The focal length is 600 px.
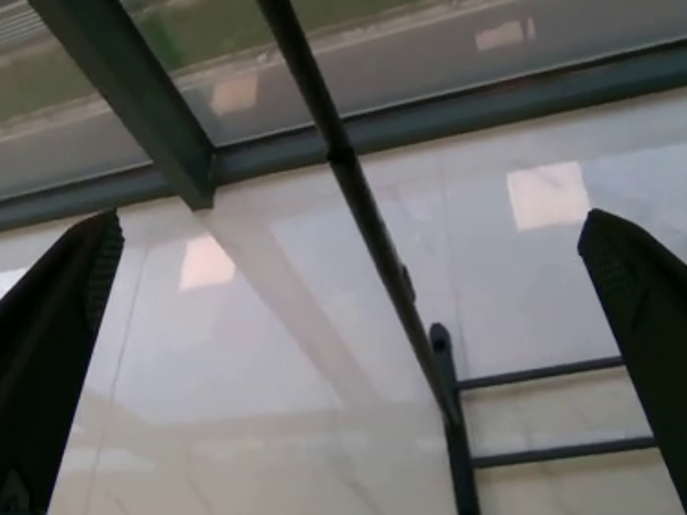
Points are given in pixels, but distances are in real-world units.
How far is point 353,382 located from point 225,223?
21.56 inches

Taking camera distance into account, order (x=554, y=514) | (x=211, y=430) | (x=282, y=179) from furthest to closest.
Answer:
(x=282, y=179) > (x=211, y=430) > (x=554, y=514)

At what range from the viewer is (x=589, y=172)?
1.333 meters

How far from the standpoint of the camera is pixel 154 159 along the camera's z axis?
140.8 cm

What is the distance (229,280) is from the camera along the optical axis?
143.5 centimetres

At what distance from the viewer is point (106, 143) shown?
1.544 meters

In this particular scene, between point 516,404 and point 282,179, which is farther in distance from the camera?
point 282,179

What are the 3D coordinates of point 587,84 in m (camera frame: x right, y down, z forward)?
(0.551, -0.393, 1.388)

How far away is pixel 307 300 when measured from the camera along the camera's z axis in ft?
4.457

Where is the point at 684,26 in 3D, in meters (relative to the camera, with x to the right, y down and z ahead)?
(0.752, -0.513, 1.363)

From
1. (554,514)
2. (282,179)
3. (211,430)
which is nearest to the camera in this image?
(554,514)

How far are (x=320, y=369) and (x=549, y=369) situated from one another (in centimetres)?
44.7

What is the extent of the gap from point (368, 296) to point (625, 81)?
2.459 feet

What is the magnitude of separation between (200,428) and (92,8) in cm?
89.7

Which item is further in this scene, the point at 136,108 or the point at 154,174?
the point at 154,174

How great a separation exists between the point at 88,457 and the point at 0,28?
969mm

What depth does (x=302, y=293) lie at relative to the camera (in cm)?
137.0

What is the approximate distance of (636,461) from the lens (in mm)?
1054

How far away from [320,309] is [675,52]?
976mm

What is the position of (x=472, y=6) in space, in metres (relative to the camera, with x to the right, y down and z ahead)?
(0.280, -0.549, 1.314)

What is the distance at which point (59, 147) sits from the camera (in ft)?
5.085

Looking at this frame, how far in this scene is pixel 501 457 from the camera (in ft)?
3.602

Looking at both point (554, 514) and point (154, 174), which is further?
point (154, 174)
